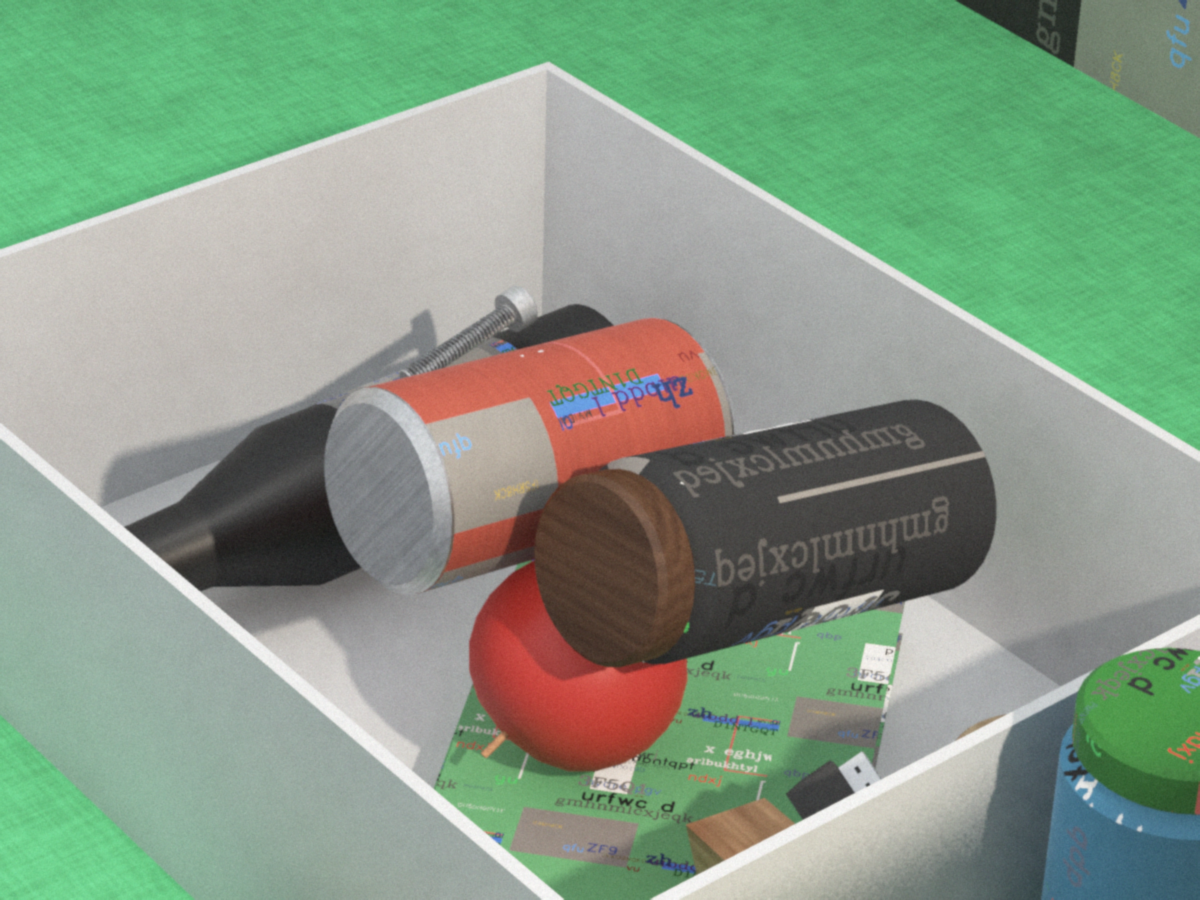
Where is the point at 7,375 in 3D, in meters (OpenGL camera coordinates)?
(-0.207, 0.026, -1.206)

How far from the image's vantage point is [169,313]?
1.24 m

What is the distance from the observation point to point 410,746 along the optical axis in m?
1.15

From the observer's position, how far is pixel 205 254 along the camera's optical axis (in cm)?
124.0

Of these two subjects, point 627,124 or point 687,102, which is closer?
point 627,124

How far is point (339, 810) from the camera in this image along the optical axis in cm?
98.7

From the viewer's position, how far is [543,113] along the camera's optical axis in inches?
51.87

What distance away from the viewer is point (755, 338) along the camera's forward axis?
4.134 feet

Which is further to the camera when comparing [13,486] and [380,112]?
[380,112]

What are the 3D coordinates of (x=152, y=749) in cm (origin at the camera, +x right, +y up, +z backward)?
(-13.9, -9.3, -107.5)

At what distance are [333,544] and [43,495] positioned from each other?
144 mm

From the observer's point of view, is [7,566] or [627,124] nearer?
[7,566]

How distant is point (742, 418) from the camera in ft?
4.21

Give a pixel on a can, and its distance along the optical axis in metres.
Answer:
(506, 445), 1.061 metres

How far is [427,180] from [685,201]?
10.1 centimetres

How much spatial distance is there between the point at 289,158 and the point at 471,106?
8.2cm

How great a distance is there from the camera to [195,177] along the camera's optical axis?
147.7 cm

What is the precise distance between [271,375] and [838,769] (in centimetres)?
34.5
